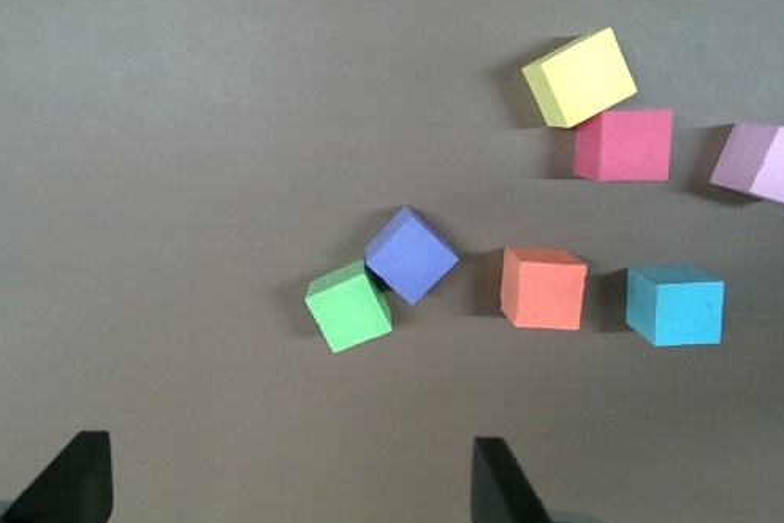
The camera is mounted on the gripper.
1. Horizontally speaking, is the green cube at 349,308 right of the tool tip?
Yes.
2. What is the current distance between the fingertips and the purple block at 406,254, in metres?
0.394
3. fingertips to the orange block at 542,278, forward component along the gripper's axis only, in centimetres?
38.6
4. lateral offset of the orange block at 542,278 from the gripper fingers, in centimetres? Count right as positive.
19.9
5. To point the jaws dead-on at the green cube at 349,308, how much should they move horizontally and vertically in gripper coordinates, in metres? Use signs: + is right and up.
(0.026, -0.037)
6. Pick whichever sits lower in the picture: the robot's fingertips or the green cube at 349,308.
The robot's fingertips.
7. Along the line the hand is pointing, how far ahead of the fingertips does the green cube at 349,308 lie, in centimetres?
39.3
